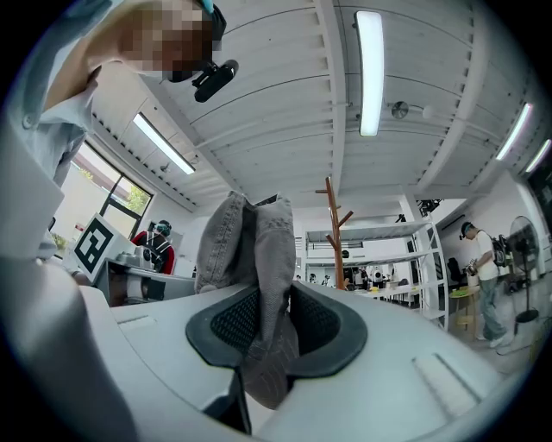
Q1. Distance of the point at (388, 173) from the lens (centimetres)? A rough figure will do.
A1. 187 centimetres

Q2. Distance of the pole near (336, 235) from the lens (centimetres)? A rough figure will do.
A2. 55 centimetres

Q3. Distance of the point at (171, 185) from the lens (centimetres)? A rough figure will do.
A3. 278 centimetres

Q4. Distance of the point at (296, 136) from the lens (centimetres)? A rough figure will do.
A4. 160 centimetres

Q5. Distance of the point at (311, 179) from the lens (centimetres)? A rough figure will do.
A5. 234 centimetres

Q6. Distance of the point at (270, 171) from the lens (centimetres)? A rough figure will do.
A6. 225 centimetres

